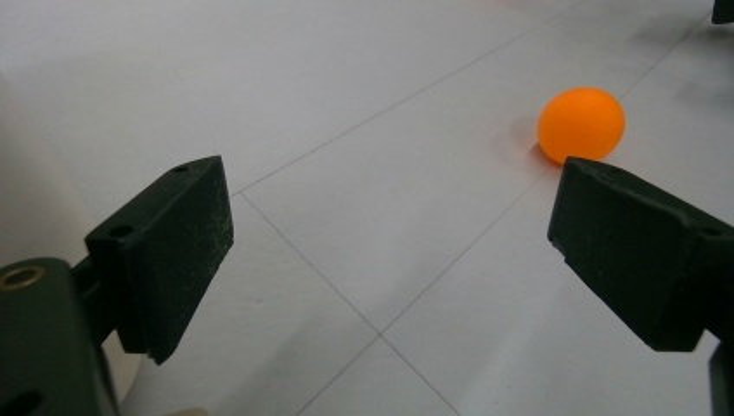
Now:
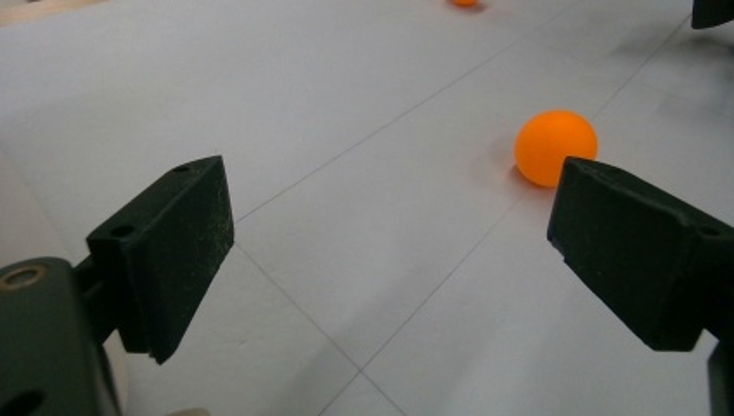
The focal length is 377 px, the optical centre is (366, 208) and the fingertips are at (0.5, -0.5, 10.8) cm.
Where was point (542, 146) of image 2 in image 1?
[568, 124]
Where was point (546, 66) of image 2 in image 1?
[566, 52]
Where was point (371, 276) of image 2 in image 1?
[389, 243]
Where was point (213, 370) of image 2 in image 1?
[230, 327]
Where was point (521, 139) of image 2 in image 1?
[546, 117]
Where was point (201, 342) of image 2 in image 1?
[217, 299]
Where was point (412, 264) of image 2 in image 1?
[432, 234]
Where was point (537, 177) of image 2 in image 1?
[560, 156]
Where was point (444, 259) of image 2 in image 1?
[464, 230]
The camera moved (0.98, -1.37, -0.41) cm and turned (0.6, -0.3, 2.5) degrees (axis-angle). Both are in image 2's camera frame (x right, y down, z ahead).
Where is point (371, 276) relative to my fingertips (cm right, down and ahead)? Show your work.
Match in image 1: (389, 243)
Lens distortion: small
With the camera's turn undone = (389, 243) rotated by (-0.6, 0.3, -2.5) degrees = (393, 246)
Parallax in y = 246 − 276 = -30 px
Pixels from centre = 246 − 208 = 38 px
Depth = (focal length × move down − pixels from centre × move ahead) / parallax = (377 × (-1.37) − 38 × (-0.41)) / (-30) = (-516.49 − (-15.58)) / (-30) = -500.91 / (-30) = 16.7 cm
Right of the camera = (x − centre x) × depth / focal length = (371 − 366) × 16.7 / 377 = 0.2 cm
Down from the camera = (y − centre y) × depth / focal length = (276 − 208) × 16.7 / 377 = 3.0 cm
Offset = (right, down, depth) − fingertips = (0.2, 3.0, 16.7) − (0.5, -0.5, 10.8) = (-0.3, 3.5, 5.9) cm
Is that point where the fingertips would close? no
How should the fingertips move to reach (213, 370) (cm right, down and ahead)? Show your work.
Match in image 1: (230, 327)
Lens distortion: small
With the camera's turn undone = (230, 327) rotated by (-0.6, 0.3, -2.5) degrees = (237, 337)
Parallax in y = 337 − 370 = -33 px
Pixels from centre = 337 − 208 = 129 px
Depth = (focal length × move down − pixels from centre × move ahead) / parallax = (377 × (-1.37) − 129 × (-0.41)) / (-33) = (-516.49 − (-52.89)) / (-33) = -463.6 / (-33) = 14.0 cm
Right of the camera = (x − centre x) × depth / focal length = (213 − 366) × 14.0 / 377 = -5.7 cm
Down from the camera = (y − centre y) × depth / focal length = (370 − 208) × 14.0 / 377 = 6.0 cm
Offset = (right, down, depth) − fingertips = (-5.7, 6.0, 14.0) − (0.5, -0.5, 10.8) = (-6.2, 6.5, 3.2) cm
Is that point where the fingertips would close? no
